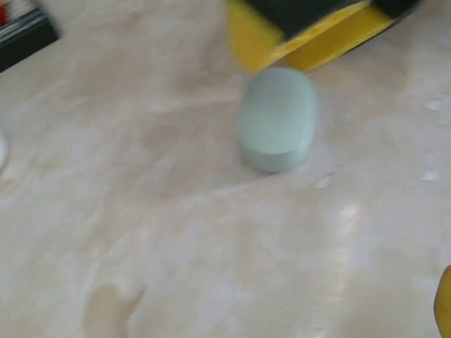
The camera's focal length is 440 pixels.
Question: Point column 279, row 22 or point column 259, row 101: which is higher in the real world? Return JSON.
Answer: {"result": "point column 279, row 22"}

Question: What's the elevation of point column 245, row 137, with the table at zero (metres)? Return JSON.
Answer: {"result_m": 0.020}

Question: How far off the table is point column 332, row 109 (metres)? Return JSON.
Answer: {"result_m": 0.000}

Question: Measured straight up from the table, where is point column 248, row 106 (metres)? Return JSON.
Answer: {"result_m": 0.021}

